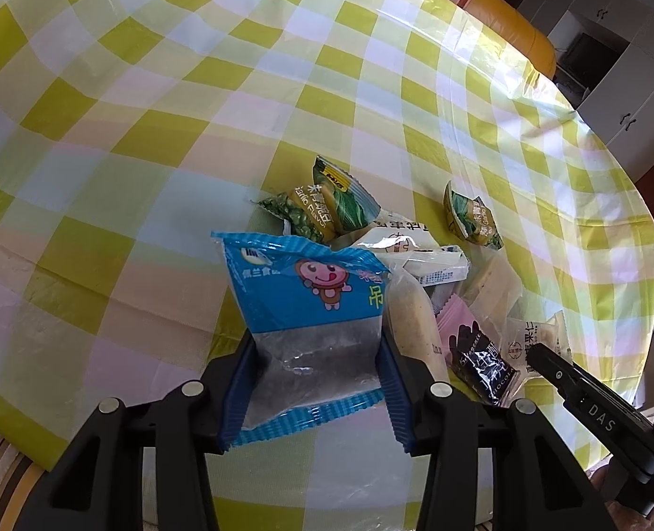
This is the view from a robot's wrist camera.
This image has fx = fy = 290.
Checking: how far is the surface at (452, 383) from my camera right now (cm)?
15.8cm.
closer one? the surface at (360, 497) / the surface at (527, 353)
I'd say the surface at (360, 497).
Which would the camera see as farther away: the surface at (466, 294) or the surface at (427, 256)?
Farther: the surface at (466, 294)
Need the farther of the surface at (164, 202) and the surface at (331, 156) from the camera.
The more distant is the surface at (331, 156).
